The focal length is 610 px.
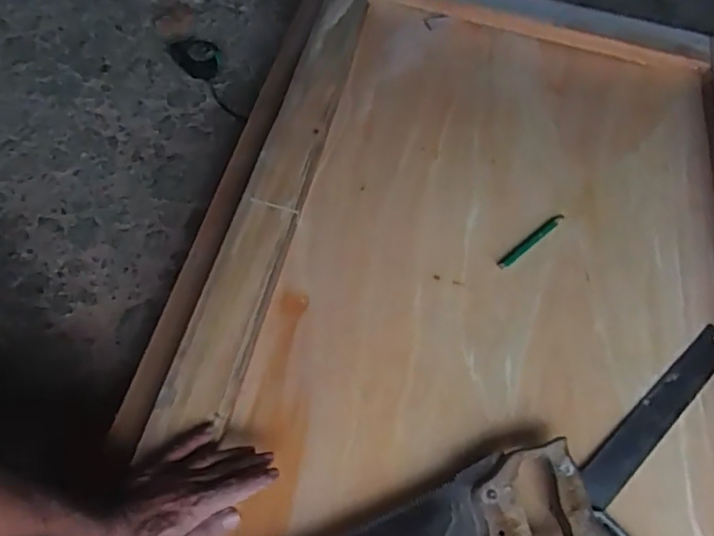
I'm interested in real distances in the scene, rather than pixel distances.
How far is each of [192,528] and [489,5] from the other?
3.305 ft

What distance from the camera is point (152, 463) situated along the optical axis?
575 millimetres

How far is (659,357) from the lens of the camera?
0.780 m

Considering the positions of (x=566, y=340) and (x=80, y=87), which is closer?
(x=566, y=340)

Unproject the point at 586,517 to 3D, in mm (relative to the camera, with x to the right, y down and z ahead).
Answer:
(228, 249, 632)

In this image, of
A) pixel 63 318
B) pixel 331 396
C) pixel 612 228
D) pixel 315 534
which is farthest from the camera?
pixel 612 228

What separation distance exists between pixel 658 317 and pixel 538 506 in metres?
0.318

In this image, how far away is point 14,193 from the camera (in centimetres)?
84.6

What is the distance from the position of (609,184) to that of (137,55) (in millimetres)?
790

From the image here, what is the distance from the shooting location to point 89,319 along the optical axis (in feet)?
2.508

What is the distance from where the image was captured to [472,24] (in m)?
1.116

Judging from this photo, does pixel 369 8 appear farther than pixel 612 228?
Yes

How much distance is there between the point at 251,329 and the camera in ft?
2.287

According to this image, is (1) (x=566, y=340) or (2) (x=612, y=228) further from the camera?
(2) (x=612, y=228)

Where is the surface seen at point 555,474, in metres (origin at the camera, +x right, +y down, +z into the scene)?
(0.205, 0.215, 0.655)

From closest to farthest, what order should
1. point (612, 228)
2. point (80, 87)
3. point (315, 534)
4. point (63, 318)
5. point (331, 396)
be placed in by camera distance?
point (315, 534) < point (331, 396) < point (63, 318) < point (612, 228) < point (80, 87)

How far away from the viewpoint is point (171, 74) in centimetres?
101.8

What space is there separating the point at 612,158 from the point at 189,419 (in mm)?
740

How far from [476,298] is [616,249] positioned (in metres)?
0.219

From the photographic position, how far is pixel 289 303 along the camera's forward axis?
742 mm

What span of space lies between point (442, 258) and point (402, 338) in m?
0.134

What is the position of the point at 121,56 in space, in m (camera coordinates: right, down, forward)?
(-0.398, -0.356, 1.016)

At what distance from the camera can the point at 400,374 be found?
2.378 ft
